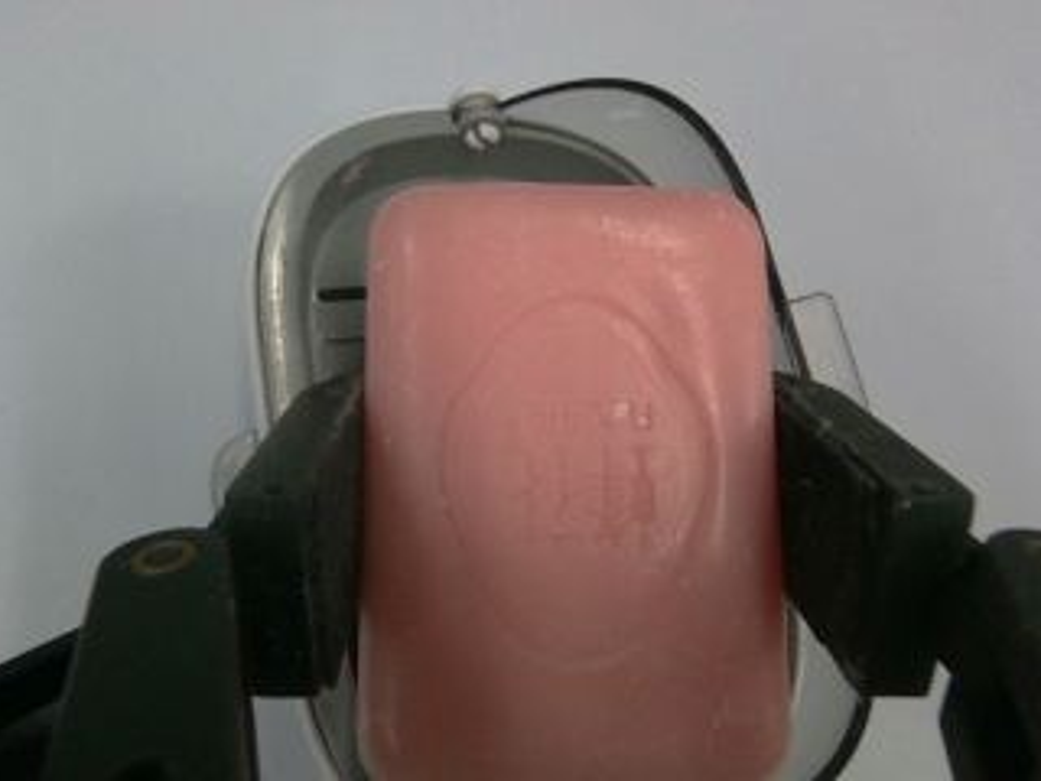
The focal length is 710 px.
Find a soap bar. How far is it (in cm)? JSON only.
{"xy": [570, 593], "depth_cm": 8.0}
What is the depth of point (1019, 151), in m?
0.202
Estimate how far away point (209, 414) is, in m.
0.157
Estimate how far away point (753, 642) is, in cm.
8.1
